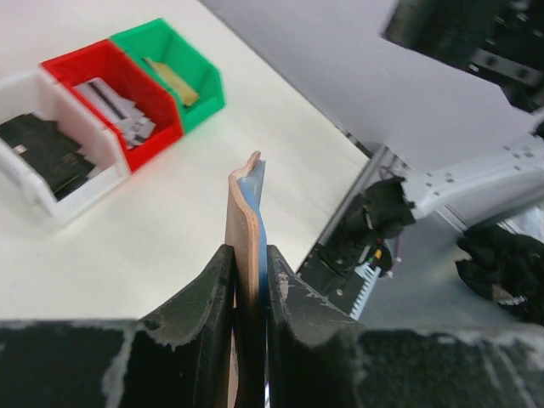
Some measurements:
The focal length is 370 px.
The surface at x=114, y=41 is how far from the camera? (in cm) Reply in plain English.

Looking through the camera, the surface at x=114, y=41 is about 55.0 cm away.

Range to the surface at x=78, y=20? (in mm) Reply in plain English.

The distance from the camera to the surface at x=78, y=20 is 636 mm.

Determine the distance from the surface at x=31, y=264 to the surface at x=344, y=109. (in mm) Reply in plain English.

Measured point to point, the surface at x=31, y=264 and the surface at x=344, y=109 are 736 mm apart.

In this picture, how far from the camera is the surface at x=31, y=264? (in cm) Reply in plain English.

Looking through the camera, the surface at x=31, y=264 is about 42.3 cm away.

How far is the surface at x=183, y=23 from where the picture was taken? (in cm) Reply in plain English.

The surface at x=183, y=23 has a depth from the camera of 76.7 cm.

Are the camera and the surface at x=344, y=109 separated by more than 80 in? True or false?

false

